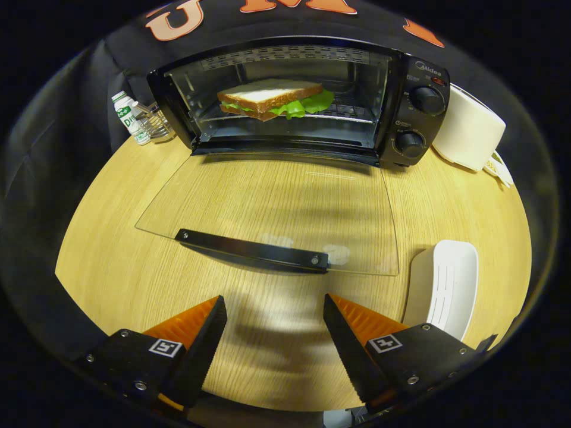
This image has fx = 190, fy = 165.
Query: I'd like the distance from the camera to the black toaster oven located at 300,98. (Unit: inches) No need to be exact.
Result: 7 inches
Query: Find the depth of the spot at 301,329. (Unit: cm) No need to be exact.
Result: 15 centimetres
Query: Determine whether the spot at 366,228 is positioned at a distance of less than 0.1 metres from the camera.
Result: no
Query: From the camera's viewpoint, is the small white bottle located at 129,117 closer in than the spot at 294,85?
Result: no
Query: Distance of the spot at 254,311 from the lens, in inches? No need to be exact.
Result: 6 inches
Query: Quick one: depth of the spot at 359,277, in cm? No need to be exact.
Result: 17 centimetres
